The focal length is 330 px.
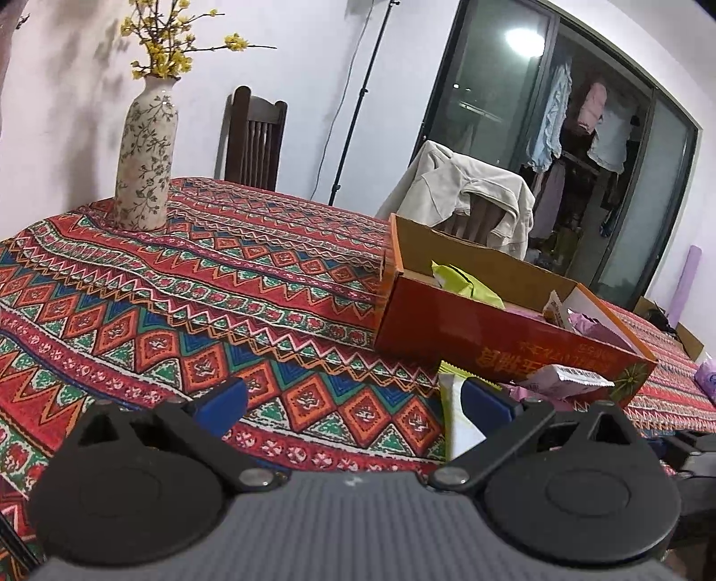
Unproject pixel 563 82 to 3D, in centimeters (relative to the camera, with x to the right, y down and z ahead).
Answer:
(171.2, -177.0, 192.5)

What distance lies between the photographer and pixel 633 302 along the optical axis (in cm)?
219.2

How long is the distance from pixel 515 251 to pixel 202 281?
1.24 m

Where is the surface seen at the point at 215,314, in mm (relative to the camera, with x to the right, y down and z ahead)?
(-114, 14, 255)

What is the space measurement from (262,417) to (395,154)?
6.164 feet

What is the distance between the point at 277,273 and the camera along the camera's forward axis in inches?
13.85

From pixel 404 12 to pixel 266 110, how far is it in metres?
1.29

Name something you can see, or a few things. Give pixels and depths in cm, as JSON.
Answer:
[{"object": "orange cardboard box", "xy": [448, 322], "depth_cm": 25.4}, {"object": "beige jacket", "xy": [466, 197], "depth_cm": 118.9}, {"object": "flowered vase", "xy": [146, 157], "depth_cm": 30.9}]

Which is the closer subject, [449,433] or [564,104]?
[449,433]

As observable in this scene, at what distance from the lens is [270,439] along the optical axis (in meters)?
0.17

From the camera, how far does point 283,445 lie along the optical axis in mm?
169

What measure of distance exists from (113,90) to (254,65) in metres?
0.53

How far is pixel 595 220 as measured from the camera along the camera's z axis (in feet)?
10.41

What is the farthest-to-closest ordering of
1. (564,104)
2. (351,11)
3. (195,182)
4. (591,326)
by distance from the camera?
(564,104), (351,11), (195,182), (591,326)

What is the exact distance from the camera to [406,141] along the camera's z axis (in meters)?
1.79

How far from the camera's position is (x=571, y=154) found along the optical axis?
8.672ft

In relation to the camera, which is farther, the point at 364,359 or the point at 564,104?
the point at 564,104

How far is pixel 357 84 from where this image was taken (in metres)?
1.54
